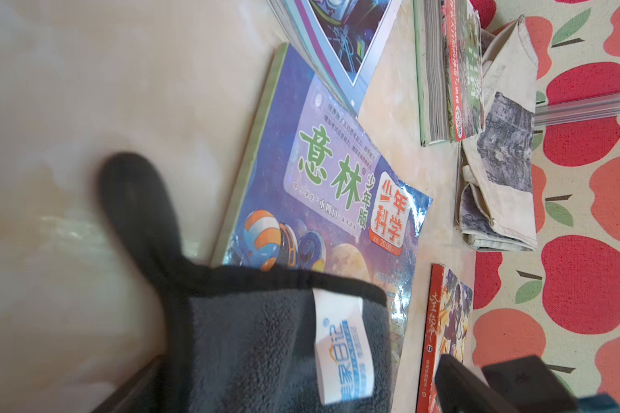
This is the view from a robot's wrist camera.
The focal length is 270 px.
Question: how far is the book at pixel column 324, row 211 away from the gripper tips
(Unit: centimeters)
Answer: 8.2

